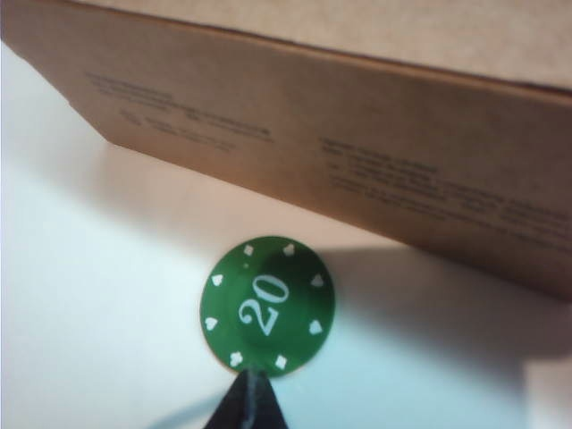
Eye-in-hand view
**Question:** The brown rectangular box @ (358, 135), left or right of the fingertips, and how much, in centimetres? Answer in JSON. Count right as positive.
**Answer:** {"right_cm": 2.1}

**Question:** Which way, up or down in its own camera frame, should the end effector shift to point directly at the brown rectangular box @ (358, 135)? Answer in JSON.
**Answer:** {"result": "up"}

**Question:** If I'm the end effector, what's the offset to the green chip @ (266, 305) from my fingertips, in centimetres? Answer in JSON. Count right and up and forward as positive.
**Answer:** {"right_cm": 0.2, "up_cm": 0.1, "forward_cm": 2.1}

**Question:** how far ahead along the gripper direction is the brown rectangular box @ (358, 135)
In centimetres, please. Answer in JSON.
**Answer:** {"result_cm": 0.8}

